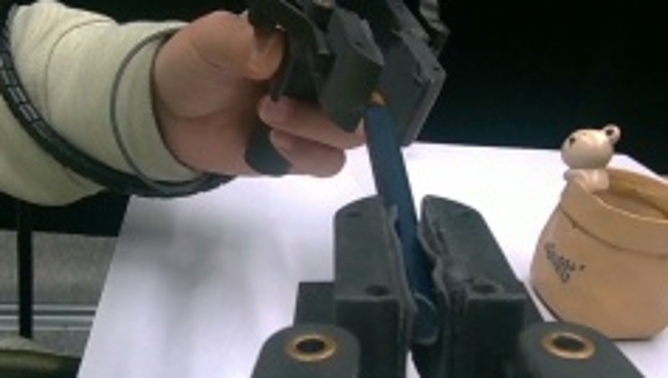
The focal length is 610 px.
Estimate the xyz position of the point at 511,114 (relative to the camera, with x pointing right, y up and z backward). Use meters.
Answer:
(0.379, 0.159, -1.304)

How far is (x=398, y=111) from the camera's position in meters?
0.193

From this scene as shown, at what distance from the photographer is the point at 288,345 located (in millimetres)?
69

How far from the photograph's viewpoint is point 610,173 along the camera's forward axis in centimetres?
35.6

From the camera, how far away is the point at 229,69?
27.2 centimetres

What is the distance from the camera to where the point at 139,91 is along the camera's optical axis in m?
0.306

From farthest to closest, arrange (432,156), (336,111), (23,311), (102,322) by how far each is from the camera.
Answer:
(23,311), (432,156), (102,322), (336,111)

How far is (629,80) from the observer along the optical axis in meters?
1.325

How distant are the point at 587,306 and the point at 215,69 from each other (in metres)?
0.227

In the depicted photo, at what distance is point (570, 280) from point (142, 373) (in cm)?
22.4

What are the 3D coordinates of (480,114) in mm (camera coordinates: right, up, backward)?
(309, 157, -1287)

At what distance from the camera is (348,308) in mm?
74

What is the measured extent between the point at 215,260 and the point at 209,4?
80.3 centimetres

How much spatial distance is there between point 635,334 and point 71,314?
1.247 m

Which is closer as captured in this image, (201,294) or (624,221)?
(624,221)

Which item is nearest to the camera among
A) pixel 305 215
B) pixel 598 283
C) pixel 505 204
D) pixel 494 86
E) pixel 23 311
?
pixel 598 283

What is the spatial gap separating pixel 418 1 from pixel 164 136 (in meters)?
0.146

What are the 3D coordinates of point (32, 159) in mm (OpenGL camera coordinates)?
(-165, 16, -341)

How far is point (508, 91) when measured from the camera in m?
1.280

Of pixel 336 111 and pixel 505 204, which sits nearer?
pixel 336 111

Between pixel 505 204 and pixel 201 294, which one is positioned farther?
pixel 505 204

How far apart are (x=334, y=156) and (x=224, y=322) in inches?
3.92

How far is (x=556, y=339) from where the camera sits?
7.0cm
